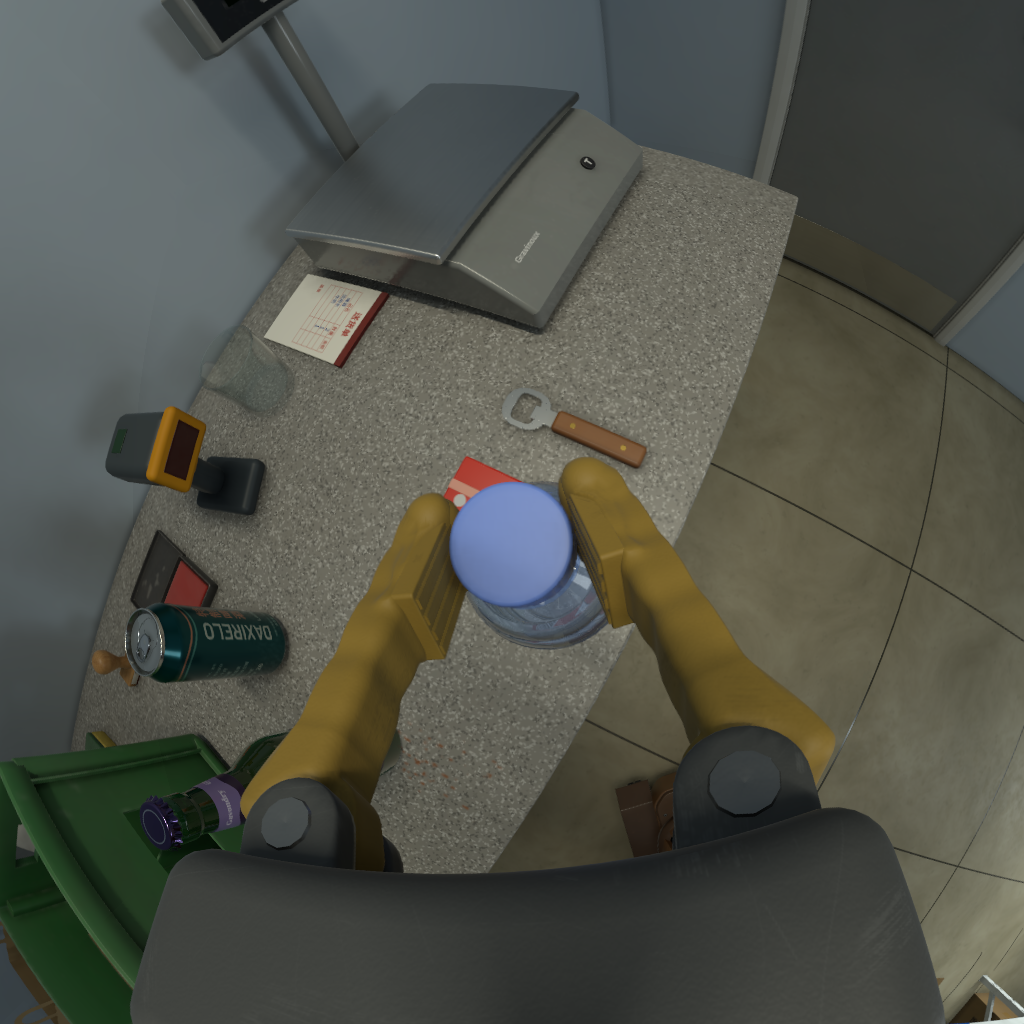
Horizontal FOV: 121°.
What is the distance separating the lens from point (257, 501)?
1.612 feet

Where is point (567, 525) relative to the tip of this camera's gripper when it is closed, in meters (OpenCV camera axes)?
(0.012, 0.000, -0.021)

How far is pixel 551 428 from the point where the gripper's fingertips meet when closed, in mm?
310

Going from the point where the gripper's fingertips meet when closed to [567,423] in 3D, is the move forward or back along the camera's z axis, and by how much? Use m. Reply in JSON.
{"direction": "forward", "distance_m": 0.294}

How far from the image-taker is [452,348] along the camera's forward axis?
48.4 centimetres

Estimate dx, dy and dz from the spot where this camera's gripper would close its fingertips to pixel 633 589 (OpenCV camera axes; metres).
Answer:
(0.023, 0.012, -0.044)

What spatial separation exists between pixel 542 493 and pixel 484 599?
0.029 metres

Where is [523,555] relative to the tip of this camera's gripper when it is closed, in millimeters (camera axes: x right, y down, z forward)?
(2, 8, -20)

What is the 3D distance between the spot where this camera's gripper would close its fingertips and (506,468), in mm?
310

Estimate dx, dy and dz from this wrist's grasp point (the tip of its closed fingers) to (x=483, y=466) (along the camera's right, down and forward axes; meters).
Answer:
(-0.021, -0.034, 0.199)

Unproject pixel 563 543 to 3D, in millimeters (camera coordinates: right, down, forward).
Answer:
(12, 7, 114)

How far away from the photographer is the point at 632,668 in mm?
1224

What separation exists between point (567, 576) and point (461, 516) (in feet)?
0.100

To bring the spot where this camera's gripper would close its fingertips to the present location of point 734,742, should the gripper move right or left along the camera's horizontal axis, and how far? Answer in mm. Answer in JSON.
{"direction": "right", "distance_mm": 27}

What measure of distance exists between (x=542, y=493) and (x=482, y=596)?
0.095 feet

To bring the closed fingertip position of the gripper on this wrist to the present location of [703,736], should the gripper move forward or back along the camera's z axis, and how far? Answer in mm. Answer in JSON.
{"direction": "back", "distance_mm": 75}

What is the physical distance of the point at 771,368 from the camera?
1.326m

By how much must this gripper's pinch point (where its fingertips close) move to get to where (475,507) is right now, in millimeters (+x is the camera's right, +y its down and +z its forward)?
(-10, -4, -15)

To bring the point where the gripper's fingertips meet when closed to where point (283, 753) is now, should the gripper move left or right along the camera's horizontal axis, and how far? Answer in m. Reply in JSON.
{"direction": "left", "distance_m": 0.041}

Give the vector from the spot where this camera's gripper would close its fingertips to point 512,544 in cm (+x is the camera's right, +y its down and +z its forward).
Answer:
(-0.1, 0.5, -1.9)
